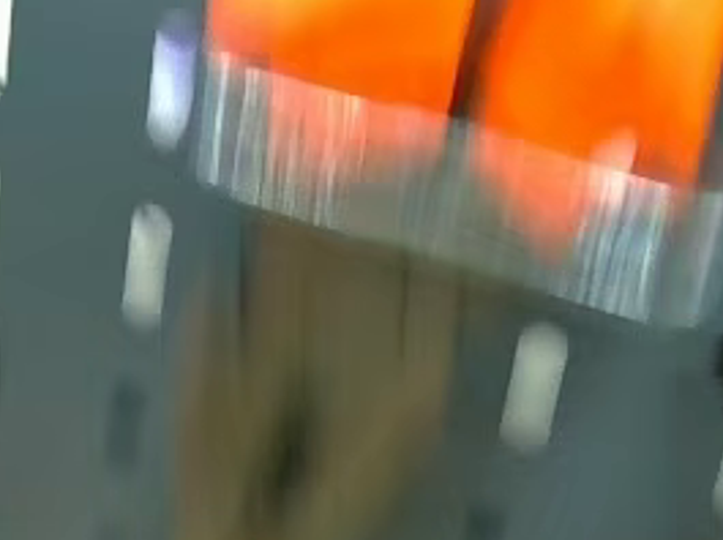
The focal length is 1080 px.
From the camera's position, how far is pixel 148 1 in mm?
114

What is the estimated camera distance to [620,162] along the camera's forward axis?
0.351 feet

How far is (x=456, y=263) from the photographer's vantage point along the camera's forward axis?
0.365 feet

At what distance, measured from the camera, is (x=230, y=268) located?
0.119 m

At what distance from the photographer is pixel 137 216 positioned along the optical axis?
0.121 meters

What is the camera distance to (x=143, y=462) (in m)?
0.129

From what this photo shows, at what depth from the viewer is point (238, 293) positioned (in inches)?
4.69

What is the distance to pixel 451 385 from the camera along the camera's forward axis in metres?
0.118

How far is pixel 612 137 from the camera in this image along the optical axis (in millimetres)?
106

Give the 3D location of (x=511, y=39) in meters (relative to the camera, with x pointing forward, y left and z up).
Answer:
(0.105, -0.014, 0.022)
